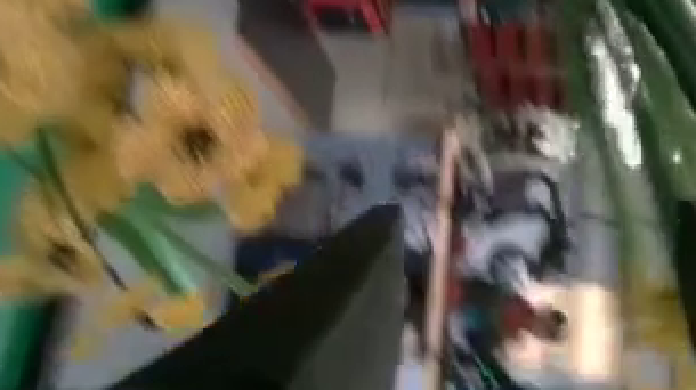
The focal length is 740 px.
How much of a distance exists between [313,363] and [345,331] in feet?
0.035

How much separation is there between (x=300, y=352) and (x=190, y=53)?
0.155 metres

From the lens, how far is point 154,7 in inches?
26.21

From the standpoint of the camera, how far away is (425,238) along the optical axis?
140.93 inches

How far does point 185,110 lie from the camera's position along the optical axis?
0.189 meters

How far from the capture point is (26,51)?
16.7 centimetres

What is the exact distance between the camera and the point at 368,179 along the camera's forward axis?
3.679 m

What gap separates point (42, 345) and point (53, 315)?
21 millimetres

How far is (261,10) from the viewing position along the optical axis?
10.860 feet

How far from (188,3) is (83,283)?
2615 mm

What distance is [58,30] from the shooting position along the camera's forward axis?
17.0 centimetres

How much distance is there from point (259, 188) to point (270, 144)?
13mm

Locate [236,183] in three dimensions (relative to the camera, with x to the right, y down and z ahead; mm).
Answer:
(-29, -4, 204)

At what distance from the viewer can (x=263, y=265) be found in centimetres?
336.9

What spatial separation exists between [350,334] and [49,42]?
12.0 cm

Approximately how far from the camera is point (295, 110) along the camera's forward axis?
3885mm

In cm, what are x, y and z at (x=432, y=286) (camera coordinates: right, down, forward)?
(39.7, 41.5, 345.8)

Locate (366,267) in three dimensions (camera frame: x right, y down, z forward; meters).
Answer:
(0.002, 0.008, 0.087)
